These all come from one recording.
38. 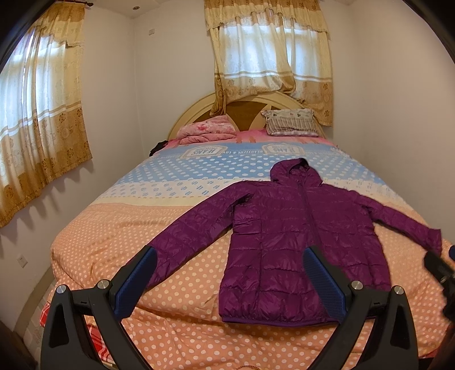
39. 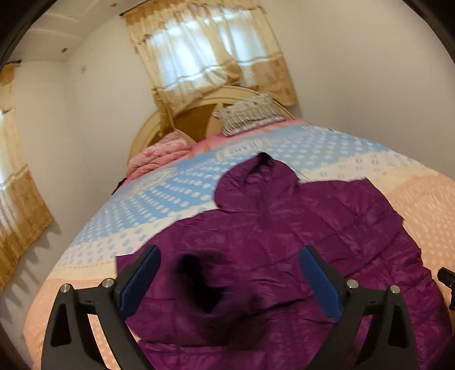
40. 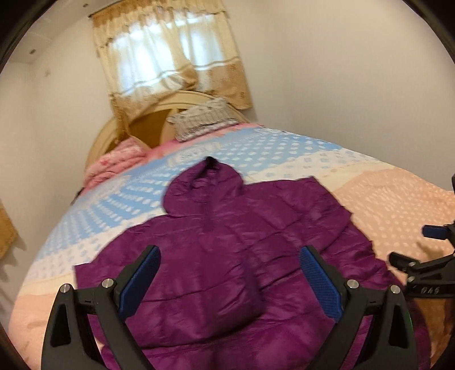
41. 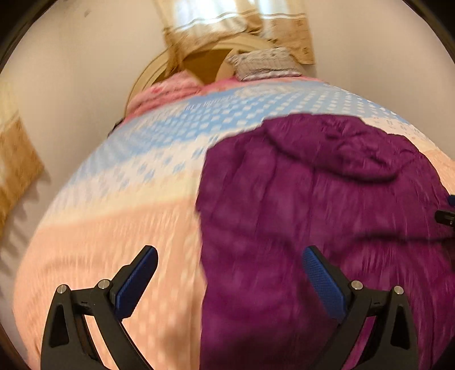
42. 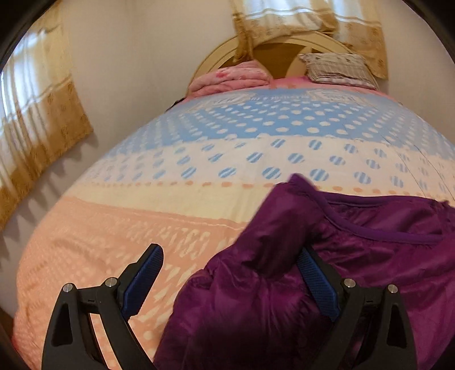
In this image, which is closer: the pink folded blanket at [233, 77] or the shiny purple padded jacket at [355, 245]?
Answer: shiny purple padded jacket
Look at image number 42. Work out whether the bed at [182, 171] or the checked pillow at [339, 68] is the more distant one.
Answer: checked pillow
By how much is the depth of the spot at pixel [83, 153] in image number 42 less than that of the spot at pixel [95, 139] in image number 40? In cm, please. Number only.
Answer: 27.2
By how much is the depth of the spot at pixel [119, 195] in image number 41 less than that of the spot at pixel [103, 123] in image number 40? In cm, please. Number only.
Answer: 99.6
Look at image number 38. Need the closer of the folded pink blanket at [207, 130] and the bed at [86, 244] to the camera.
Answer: bed
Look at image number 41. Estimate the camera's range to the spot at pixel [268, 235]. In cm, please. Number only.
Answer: 17.2
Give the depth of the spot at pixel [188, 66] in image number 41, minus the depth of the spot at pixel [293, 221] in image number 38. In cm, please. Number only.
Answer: 80.3
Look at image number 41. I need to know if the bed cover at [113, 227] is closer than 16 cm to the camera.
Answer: No.
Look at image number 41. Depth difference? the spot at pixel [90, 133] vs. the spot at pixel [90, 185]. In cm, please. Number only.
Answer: 103.5
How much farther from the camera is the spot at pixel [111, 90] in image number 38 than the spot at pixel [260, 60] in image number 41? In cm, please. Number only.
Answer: 29.1
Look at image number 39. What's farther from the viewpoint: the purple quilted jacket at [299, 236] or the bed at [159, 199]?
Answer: bed
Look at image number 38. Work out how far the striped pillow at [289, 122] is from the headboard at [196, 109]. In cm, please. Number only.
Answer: 108.1
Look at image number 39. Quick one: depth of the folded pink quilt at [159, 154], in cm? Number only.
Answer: 127.3
